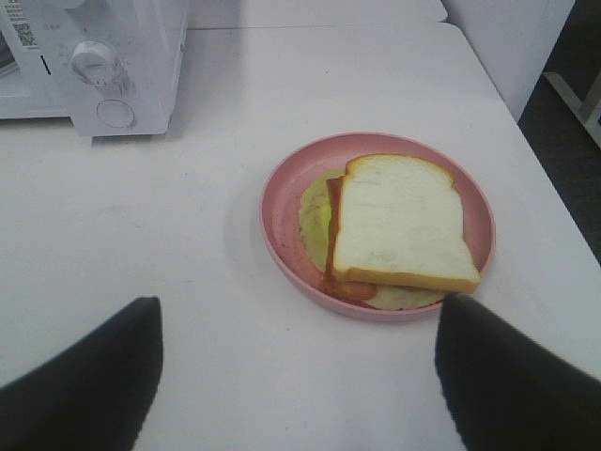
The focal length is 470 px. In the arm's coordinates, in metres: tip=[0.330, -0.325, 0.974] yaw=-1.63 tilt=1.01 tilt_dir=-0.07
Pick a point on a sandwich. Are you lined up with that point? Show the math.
Sandwich: at (398, 220)
Where the gripper would land if lowered vertically: below the image
Gap right in the image ~ 0.090 m
Gap up in the image ~ 0.174 m
Image right, in the arm's axes = (cos(yaw), sin(yaw)) = (cos(-1.63), sin(-1.63)) = (-0.059, -0.998)
Image up, in the arm's axes = (-sin(yaw), cos(yaw)) = (0.998, -0.059)
Move = gap right * image right + gap up * image up = 0.090 * (-0.059, -0.998) + 0.174 * (0.998, -0.059) = (0.168, -0.100) m
Goal = tip + move = (0.330, -0.325) + (0.168, -0.100) = (0.498, -0.425) m
Distance to move = sqrt(0.168**2 + (-0.100)**2) = 0.196 m
Lined up (within 0.02 m)? 0.196 >= 0.02, so no
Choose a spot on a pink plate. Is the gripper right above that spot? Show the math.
Pink plate: at (281, 201)
Where the gripper would land if lowered vertically: below the image
Gap right in the image ~ -0.007 m
Gap up in the image ~ 0.229 m
Image right, in the arm's axes = (cos(yaw), sin(yaw)) = (cos(-1.63), sin(-1.63)) = (-0.059, -0.998)
Image up, in the arm's axes = (-sin(yaw), cos(yaw)) = (0.998, -0.059)
Move = gap right * image right + gap up * image up = -0.007 * (-0.059, -0.998) + 0.229 * (0.998, -0.059) = (0.229, -0.007) m
Goal = tip + move = (0.330, -0.325) + (0.229, -0.007) = (0.559, -0.332) m
Distance to move = sqrt(0.229**2 + (-0.007)**2) = 0.229 m
Lined up (within 0.02 m)? 0.229 >= 0.02, so no
